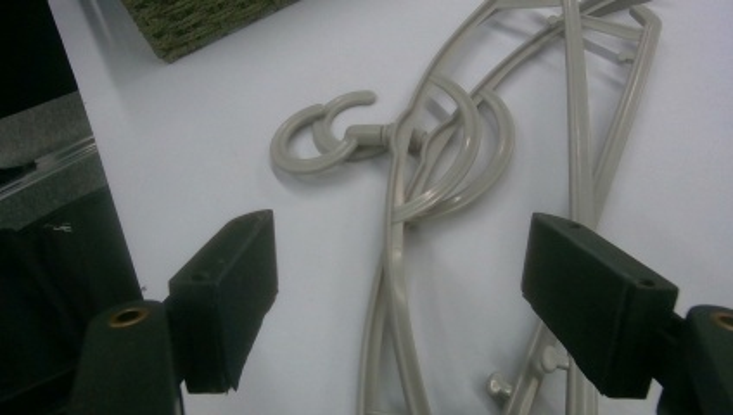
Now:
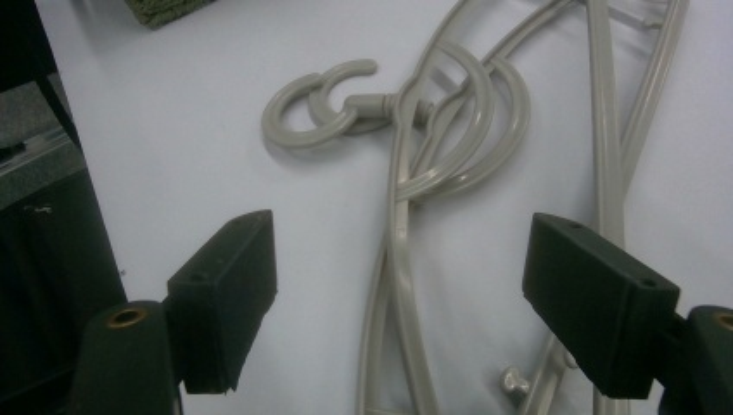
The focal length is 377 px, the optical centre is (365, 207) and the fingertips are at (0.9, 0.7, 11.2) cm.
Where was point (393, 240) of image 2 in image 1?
[389, 258]
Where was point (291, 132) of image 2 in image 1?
[297, 159]
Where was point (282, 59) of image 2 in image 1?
[289, 91]
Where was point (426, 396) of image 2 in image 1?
[418, 399]
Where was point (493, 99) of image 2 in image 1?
[481, 127]
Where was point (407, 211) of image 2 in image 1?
[402, 232]
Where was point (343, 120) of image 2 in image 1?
[344, 148]
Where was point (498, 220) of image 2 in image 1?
[487, 239]
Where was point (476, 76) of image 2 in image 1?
[465, 108]
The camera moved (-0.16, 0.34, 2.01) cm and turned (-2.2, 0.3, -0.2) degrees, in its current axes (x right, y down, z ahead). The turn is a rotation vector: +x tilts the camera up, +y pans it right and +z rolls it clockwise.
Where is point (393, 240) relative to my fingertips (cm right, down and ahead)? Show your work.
Same point in image 1: (389, 258)
Lens distortion: small
Without the rotation = (389, 258) rotated by (2.2, -0.3, 0.2) degrees = (387, 243)
Disparity in x = 387 - 393 = -6 px, too small to triangulate
Estimated depth ≈ 17.9 cm
Right of the camera = (x - centre x) * depth / focal length = (393 - 365) * 17.9 / 377 = 1.3 cm
Down from the camera = (y - centre y) * depth / focal length = (240 - 207) * 17.9 / 377 = 1.6 cm
From the fingertips = (right, down, depth) - fingertips = (1.3, 1.6, 17.9) - (0.9, 0.7, 11.2) = (0.4, 0.9, 6.7) cm
Between the fingers? no
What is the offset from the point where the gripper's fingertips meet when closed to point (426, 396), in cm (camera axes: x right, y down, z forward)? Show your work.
Same point in image 1: (418, 399)
Lens distortion: small
Without the rotation = (418, 399) rotated by (2.2, -0.3, 0.2) degrees = (414, 381)
Disparity in y = 381 - 396 = -15 px
Pixels from centre = 381 - 207 = 174 px
Depth = (focal length * move down - pixels from centre * move ahead) / disparity = (377 * 0.34 - 174 * 2.01) / (-15) = (128.18 - 349.74) / (-15) = -221.56 / (-15) = 14.8 cm
Right of the camera = (x - centre x) * depth / focal length = (426 - 365) * 14.8 / 377 = 2.4 cm
Down from the camera = (y - centre y) * depth / focal length = (396 - 207) * 14.8 / 377 = 7.4 cm
From the fingertips = (right, down, depth) - fingertips = (2.4, 7.4, 14.8) - (0.9, 0.7, 11.2) = (1.5, 6.7, 3.6) cm
Between the fingers? no
